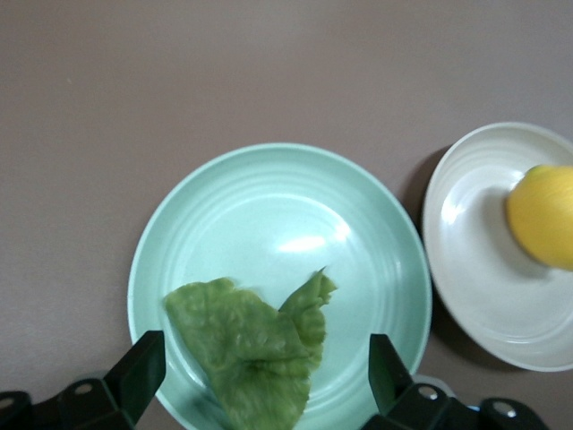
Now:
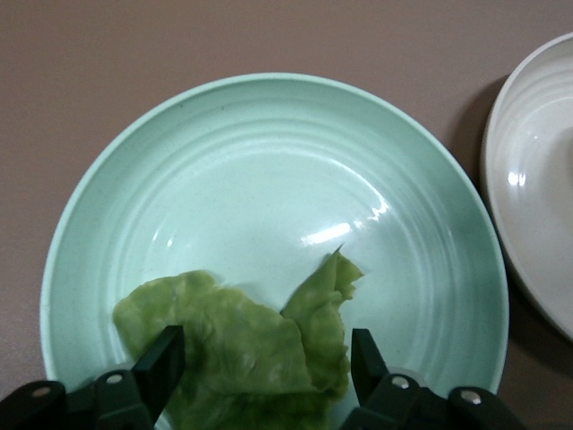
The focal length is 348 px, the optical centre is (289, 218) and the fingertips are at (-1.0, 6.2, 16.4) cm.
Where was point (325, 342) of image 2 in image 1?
[313, 330]
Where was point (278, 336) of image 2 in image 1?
[278, 323]
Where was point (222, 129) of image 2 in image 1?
[246, 178]
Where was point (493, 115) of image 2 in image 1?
[433, 178]
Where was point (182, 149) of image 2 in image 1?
[217, 190]
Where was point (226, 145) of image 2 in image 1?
[247, 188]
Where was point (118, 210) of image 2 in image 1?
[172, 232]
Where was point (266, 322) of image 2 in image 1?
[269, 314]
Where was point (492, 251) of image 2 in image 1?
[423, 273]
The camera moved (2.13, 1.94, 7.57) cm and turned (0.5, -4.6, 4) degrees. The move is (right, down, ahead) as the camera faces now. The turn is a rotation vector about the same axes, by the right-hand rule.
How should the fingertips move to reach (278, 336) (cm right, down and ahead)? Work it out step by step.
Match in image 1: (278, 323)
Lens distortion: small
With the camera's turn undone = (278, 323) rotated by (-0.5, 4.6, -4) degrees = (313, 326)
Disparity in x = 313 − 278 = 35 px
Pixels from centre = 313 − 289 = 24 px
Depth = (focal length × move right − pixels from centre × move ahead) ÷ disparity = (348 × 2.13 − 24 × 7.57) ÷ 35 = (741.24 − 181.68) ÷ 35 = 559.56 ÷ 35 = 16.0 cm
Right of the camera = (x − centre x) × depth ÷ focal length = (278 − 289) × 16.0 ÷ 348 = -0.5 cm
Down from the camera = (y − centre y) × depth ÷ focal length = (336 − 218) × 16.0 ÷ 348 = 5.4 cm
Offset = (right, down, depth) − fingertips = (-0.5, 5.4, 16.0) − (-1.0, 6.2, 16.4) = (0.5, -0.8, -0.4) cm
Between the fingers? yes
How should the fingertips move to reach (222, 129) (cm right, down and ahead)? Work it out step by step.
Match in image 1: (246, 178)
Lens distortion: small
With the camera's turn undone = (246, 178) rotated by (-0.5, 4.6, -4) degrees = (272, 183)
Disparity in y = 183 − 129 = 54 px
Pixels from centre = 183 − 218 = -35 px
Depth = (focal length × move down − pixels from centre × move ahead) ÷ disparity = (348 × 1.94 − (-35) × 7.57) ÷ 54 = (675.12 − (-264.95)) ÷ 54 = 940.07 ÷ 54 = 17.4 cm
Right of the camera = (x − centre x) × depth ÷ focal length = (222 − 289) × 17.4 ÷ 348 = -3.4 cm
Down from the camera = (y − centre y) × depth ÷ focal length = (129 − 218) × 17.4 ÷ 348 = -4.5 cm
Offset = (right, down, depth) − fingertips = (-3.4, -4.5, 17.4) − (-1.0, 6.2, 16.4) = (-2.4, -10.7, 1.0) cm
Between the fingers? no
